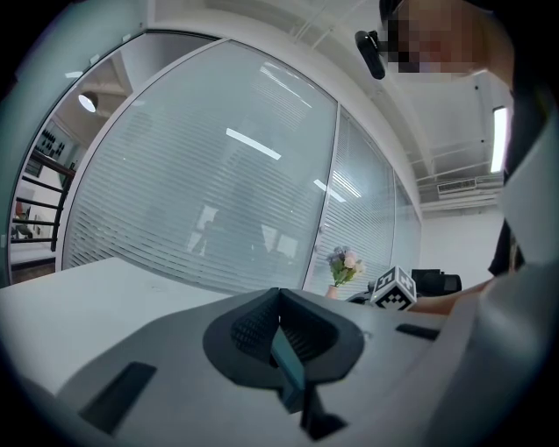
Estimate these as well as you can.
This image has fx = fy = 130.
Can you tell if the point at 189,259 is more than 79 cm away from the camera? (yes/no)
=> no
